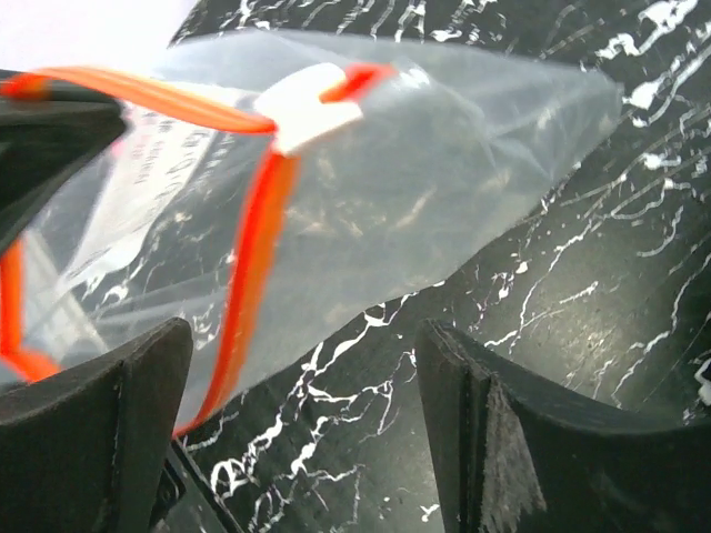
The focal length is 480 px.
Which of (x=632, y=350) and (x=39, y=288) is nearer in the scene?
(x=632, y=350)

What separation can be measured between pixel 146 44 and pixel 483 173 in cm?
41.3

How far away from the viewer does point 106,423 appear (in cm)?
8.8

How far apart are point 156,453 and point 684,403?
314 mm

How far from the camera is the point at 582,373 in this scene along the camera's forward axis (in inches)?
12.76

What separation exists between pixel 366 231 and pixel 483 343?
12.4cm

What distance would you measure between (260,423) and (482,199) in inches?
10.00

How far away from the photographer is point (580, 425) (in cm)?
6.2

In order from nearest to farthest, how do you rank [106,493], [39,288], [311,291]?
[106,493], [311,291], [39,288]

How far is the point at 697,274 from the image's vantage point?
0.313 m

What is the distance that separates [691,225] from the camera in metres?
0.318

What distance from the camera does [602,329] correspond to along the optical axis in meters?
0.325

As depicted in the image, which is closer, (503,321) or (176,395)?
(176,395)

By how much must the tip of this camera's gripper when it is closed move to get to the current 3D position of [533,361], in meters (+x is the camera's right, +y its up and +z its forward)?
(0.138, -0.046, 0.187)

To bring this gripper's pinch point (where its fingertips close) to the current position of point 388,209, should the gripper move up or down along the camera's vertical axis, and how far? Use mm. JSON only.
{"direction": "up", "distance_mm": 64}

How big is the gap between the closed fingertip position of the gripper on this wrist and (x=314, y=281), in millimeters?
252

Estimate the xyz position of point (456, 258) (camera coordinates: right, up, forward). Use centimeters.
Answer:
(7.5, 0.6, 36.7)

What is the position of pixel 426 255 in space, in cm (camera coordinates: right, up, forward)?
(5.4, 0.8, 37.5)

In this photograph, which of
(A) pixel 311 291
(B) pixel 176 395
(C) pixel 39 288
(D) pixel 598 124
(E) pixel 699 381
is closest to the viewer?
(B) pixel 176 395

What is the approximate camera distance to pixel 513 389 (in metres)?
0.088

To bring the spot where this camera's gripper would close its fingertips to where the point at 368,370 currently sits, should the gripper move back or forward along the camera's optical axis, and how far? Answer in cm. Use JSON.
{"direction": "forward", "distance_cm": 22.6}

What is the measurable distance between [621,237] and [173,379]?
0.308 metres

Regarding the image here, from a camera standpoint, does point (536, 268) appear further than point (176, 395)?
Yes

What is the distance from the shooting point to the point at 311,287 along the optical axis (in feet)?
1.313

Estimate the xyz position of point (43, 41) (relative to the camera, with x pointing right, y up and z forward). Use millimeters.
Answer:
(-311, 225, 461)

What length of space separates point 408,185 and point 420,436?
189 mm

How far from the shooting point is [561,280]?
0.339m
